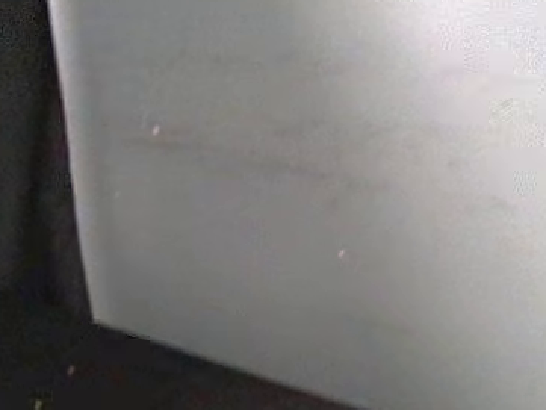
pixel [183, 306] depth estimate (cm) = 98
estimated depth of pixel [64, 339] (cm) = 59
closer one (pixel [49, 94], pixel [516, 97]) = pixel [516, 97]
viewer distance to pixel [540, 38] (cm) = 66
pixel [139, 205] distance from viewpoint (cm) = 98
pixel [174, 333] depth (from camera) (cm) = 100
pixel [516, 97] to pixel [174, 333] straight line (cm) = 64
